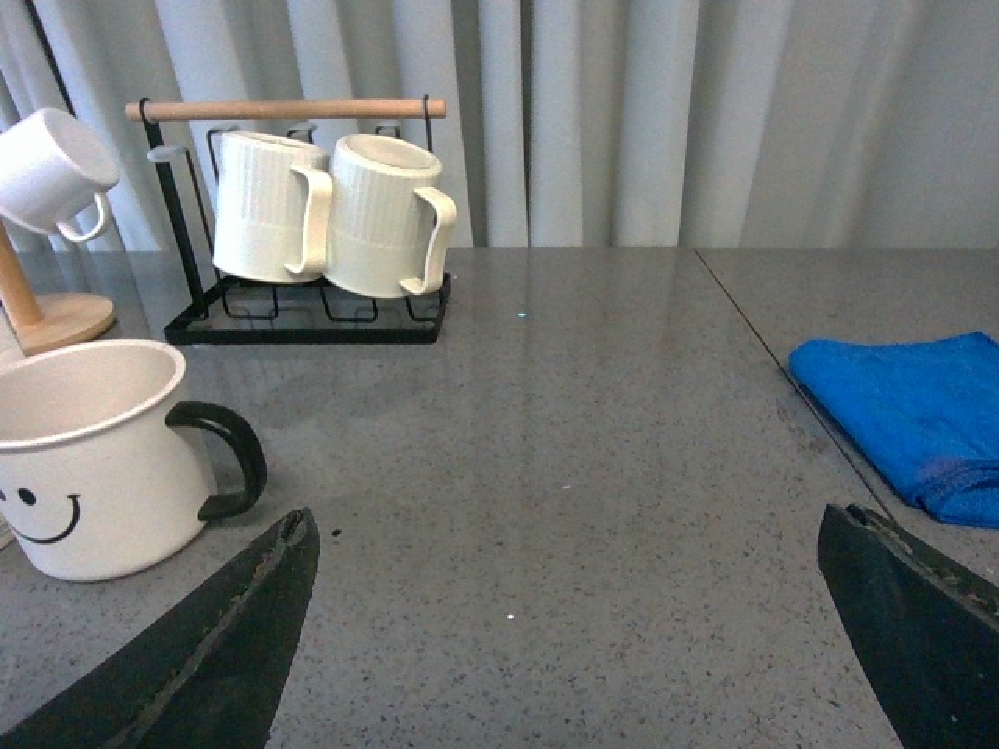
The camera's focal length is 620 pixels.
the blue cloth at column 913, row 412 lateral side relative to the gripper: Right.
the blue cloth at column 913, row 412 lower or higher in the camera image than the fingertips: Higher.
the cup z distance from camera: 10.1 inches.
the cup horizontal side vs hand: Left.
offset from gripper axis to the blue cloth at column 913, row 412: Right by 9.5 inches, then down by 5.2 inches.
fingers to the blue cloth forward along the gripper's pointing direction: 9.4 inches.
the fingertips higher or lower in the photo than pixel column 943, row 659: Higher.
